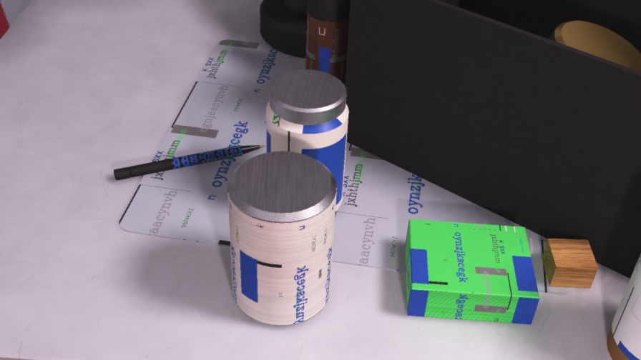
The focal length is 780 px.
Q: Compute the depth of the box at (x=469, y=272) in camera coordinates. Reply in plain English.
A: About 57 cm.
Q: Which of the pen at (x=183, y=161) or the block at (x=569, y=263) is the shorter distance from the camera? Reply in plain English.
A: Going with the block.
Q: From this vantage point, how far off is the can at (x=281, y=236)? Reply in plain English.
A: Close to 51 cm.
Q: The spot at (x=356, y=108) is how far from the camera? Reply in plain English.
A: 71 cm or so.
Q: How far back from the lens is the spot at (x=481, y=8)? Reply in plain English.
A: Depth: 81 cm.
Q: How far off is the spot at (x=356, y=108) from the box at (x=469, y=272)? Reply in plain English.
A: They're about 21 cm apart.
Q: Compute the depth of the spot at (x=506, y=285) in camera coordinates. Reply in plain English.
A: Roughly 56 cm.
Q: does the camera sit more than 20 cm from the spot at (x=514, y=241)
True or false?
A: true
